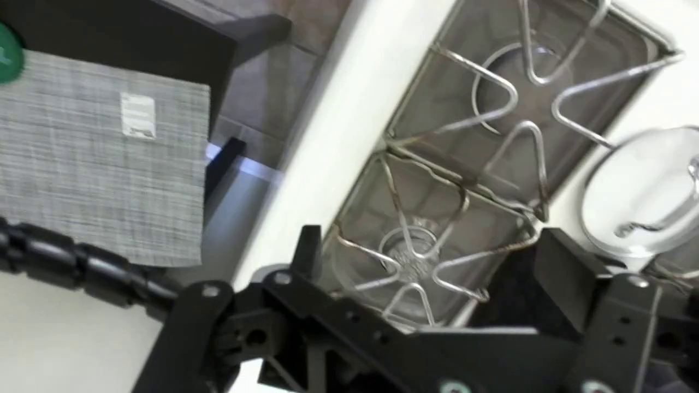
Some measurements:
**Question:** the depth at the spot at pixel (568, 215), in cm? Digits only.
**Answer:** 47.3

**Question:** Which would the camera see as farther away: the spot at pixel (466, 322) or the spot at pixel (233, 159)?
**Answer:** spot at pixel (233, 159)

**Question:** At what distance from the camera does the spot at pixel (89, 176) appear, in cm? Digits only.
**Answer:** 62.5

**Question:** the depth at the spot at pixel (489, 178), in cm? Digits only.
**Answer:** 46.2

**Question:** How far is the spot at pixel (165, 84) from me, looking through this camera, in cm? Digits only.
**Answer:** 56.8

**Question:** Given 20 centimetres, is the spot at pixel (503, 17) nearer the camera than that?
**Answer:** No.

